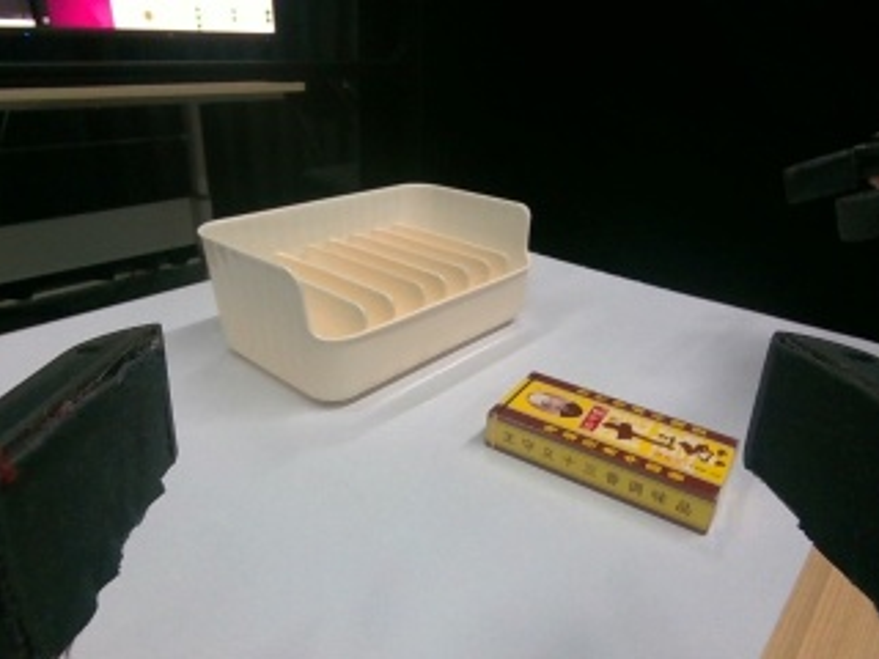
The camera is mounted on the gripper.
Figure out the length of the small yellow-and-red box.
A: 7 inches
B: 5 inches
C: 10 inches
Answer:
B
